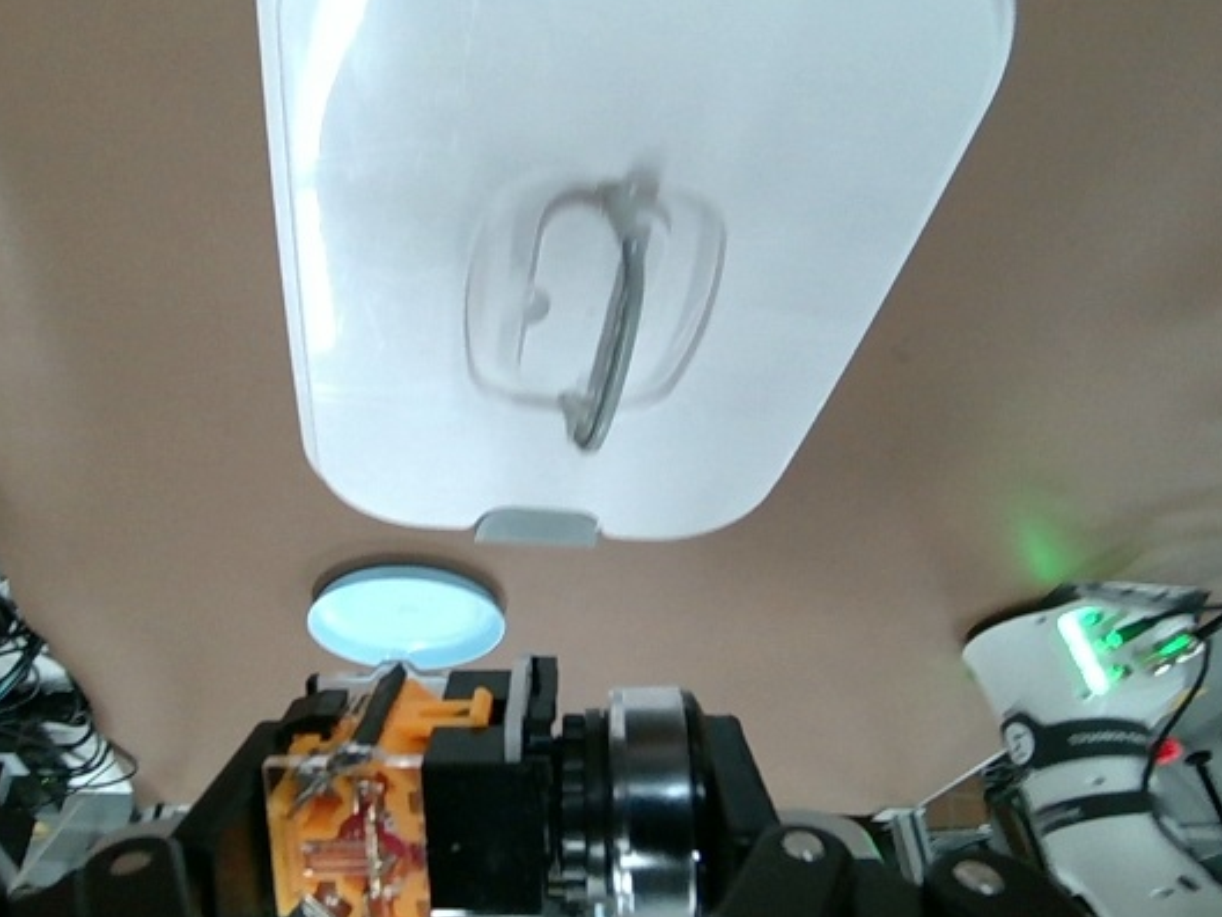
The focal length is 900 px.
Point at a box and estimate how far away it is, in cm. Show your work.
Position in the image: (503, 167)
Edge pixels: (276, 206), (936, 206)
Size in pixels = 936 − 276 = 660 px
Physical size ≈ 23.9 cm
Distance = focal length × physical size / size in pixels = 900 × 23.9 / 660 = 32.6 cm
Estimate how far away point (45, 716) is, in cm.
100.2
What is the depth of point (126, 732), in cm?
108.7
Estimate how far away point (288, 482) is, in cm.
69.9
